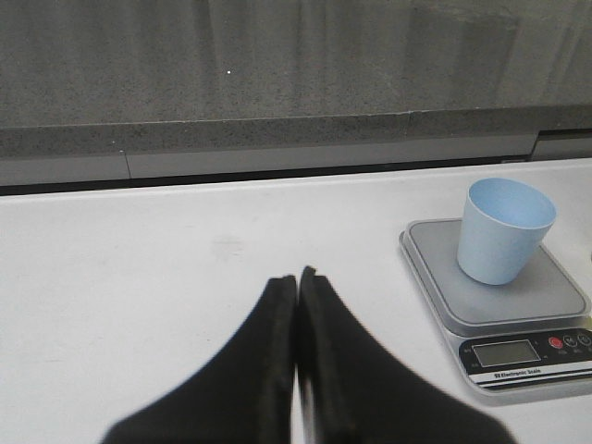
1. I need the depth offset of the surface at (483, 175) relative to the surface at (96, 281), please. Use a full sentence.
Subtracting the depth of the surface at (96, 281) from that of the surface at (483, 175) gives 7.5 inches.
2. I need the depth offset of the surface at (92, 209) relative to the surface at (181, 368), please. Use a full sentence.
Subtracting the depth of the surface at (181, 368) from that of the surface at (92, 209) gives 6.8 inches.
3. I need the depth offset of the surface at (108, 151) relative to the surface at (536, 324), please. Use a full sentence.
Subtracting the depth of the surface at (536, 324) from that of the surface at (108, 151) gives 6.0 inches.
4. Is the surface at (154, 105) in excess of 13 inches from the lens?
Yep.
